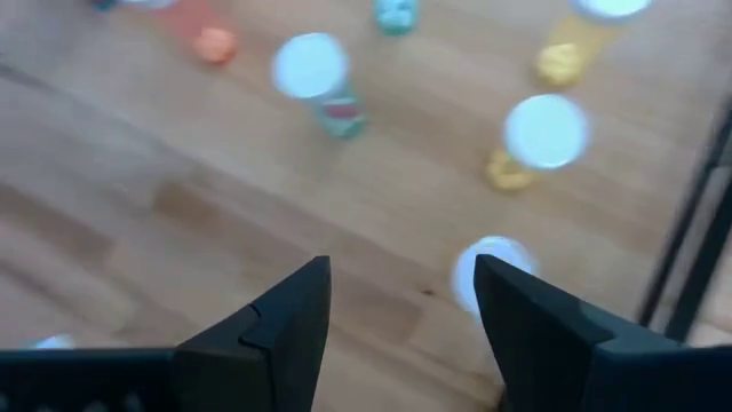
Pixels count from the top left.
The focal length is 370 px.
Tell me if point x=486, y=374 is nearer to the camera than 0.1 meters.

No.

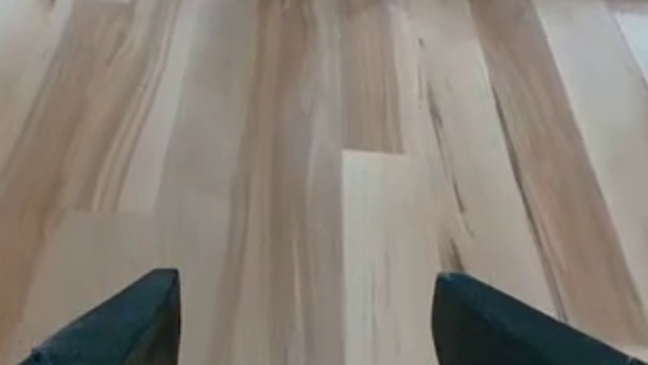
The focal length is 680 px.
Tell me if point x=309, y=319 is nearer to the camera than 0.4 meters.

Yes.

